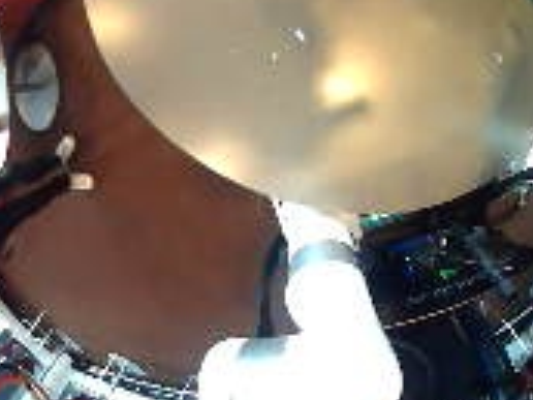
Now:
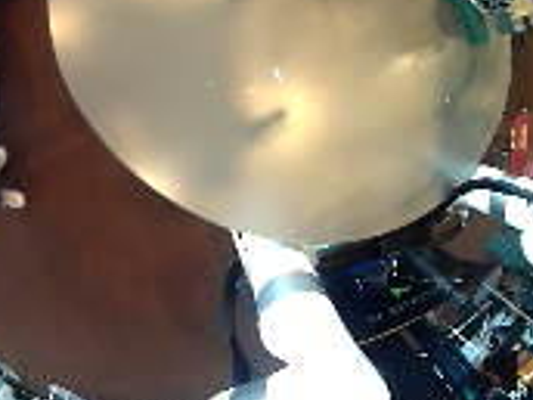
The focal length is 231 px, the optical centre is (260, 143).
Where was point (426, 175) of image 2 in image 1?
[479, 146]
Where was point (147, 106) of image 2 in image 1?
[190, 86]
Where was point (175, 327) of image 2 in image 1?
[231, 298]
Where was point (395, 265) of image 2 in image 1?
[444, 243]
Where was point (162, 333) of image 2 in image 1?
[219, 303]
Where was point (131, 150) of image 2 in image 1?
[179, 127]
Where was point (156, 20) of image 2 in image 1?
[189, 5]
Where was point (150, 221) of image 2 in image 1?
[210, 197]
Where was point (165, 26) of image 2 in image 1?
[199, 9]
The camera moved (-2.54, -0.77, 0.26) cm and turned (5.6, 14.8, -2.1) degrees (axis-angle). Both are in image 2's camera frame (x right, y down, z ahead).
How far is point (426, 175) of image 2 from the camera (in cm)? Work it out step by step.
In image 1: (479, 146)
Lens distortion: too large to triangulate
Depth ≈ 33.3 cm
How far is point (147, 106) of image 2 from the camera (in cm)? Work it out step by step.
In image 1: (190, 86)
Lens distortion: too large to triangulate
Depth ≈ 26.7 cm
